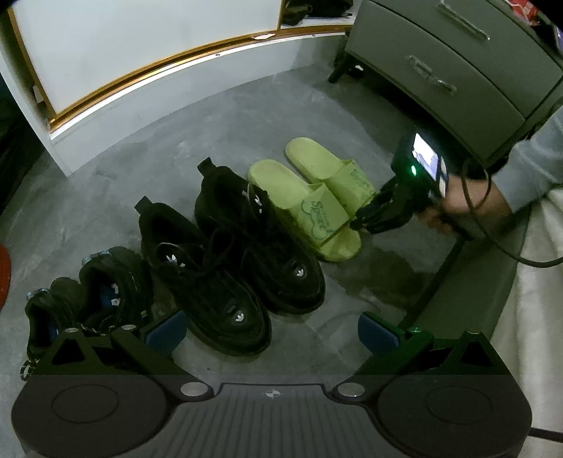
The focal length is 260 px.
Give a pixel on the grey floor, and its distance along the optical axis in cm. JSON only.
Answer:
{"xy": [246, 116], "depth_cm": 53.2}

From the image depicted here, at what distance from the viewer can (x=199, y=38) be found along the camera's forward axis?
1.346ft

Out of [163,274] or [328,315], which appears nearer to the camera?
[163,274]

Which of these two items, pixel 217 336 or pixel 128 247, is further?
pixel 128 247

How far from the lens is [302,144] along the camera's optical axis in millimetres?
498

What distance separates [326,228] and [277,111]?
0.342 m

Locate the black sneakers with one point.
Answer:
(246,260)

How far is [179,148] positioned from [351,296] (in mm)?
429

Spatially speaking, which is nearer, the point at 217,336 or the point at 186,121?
the point at 217,336

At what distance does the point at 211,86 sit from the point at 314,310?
542mm

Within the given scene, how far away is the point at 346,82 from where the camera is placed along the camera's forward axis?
644 millimetres

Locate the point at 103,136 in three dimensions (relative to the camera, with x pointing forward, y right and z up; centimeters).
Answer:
(42.8, -35.9, 24.4)

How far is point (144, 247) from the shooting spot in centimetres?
31.1

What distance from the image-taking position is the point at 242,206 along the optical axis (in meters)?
0.354

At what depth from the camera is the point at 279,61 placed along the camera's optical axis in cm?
57.4

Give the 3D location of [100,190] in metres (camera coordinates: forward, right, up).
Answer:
(0.426, -0.344, 0.123)

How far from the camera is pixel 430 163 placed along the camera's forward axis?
0.951 feet

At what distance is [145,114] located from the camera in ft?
1.527

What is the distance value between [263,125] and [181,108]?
201 millimetres
